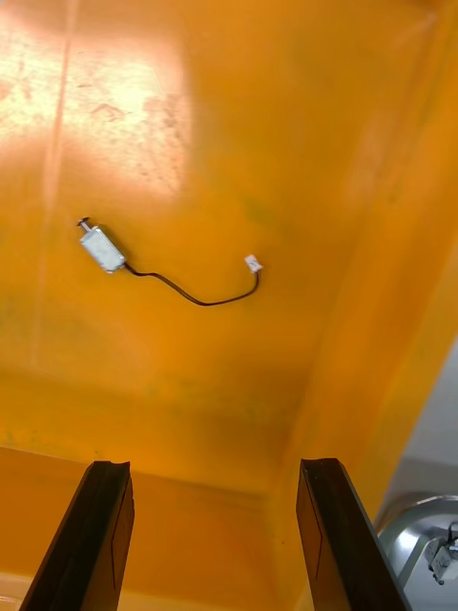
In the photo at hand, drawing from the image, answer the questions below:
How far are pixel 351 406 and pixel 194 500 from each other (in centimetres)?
12.0

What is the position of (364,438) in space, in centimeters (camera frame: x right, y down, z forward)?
(5.6, 5.6, 14.6)

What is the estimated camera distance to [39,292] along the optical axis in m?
0.194

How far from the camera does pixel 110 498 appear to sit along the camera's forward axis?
85 millimetres

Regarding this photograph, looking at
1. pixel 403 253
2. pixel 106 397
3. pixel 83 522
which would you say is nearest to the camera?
pixel 83 522

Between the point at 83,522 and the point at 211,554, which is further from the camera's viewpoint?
the point at 211,554

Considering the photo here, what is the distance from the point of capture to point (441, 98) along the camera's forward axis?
15.5cm

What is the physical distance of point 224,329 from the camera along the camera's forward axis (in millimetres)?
201

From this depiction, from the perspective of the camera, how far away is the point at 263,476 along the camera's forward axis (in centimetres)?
22.9

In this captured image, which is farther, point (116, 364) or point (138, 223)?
point (116, 364)

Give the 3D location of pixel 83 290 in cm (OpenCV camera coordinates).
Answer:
(-7.1, -0.3, 19.4)

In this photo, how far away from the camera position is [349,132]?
0.171 m

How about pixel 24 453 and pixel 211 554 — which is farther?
pixel 24 453

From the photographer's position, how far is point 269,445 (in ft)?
0.730

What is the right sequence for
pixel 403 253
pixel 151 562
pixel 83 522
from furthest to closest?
pixel 151 562 > pixel 403 253 > pixel 83 522

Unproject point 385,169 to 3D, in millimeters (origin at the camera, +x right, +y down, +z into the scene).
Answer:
(78, -60, 175)

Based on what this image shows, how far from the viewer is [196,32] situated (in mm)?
160

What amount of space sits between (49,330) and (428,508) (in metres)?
0.257

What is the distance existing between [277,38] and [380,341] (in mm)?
136

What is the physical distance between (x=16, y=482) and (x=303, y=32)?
0.268m

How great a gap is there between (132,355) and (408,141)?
0.172 m

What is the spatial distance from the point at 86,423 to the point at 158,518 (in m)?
0.067

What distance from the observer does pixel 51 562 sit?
7.0cm
